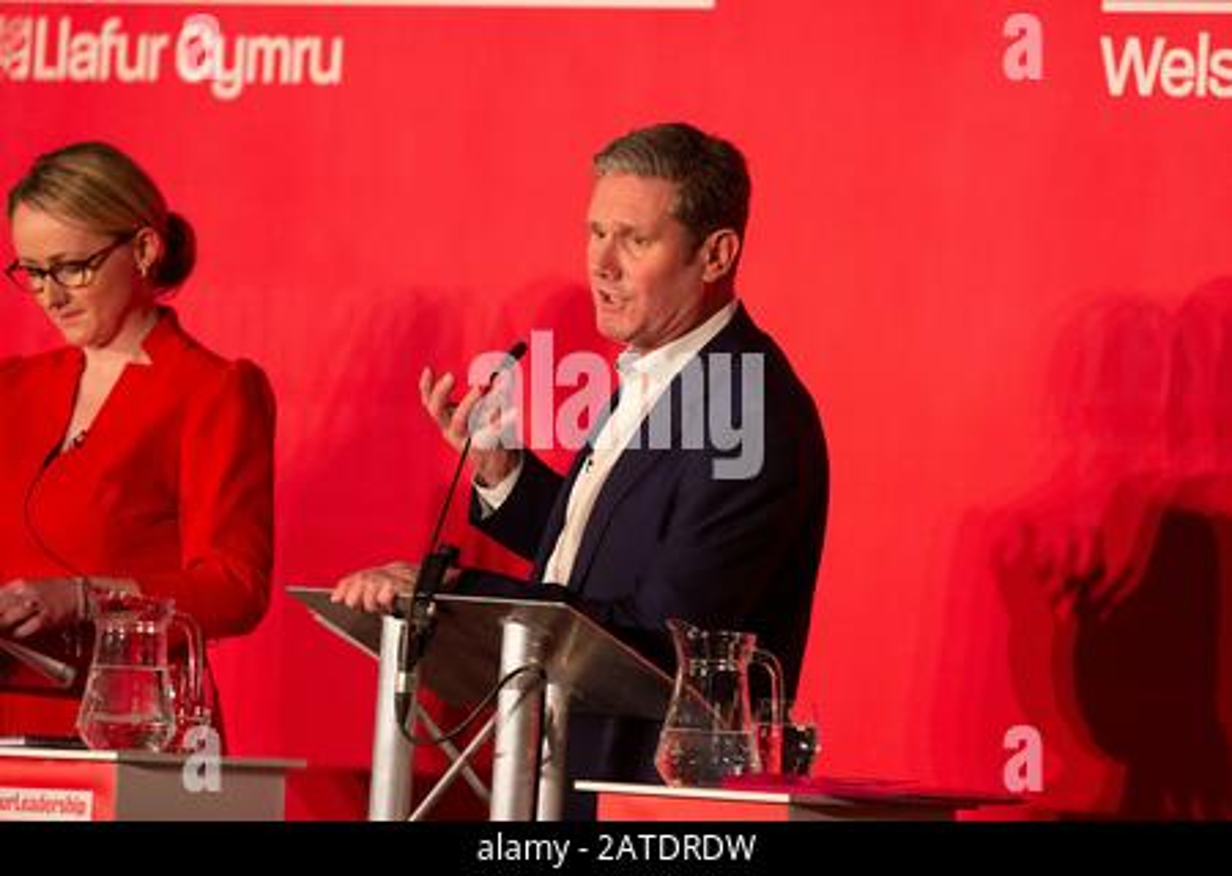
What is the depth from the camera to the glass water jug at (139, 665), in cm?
773.0
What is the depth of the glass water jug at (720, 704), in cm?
732.8
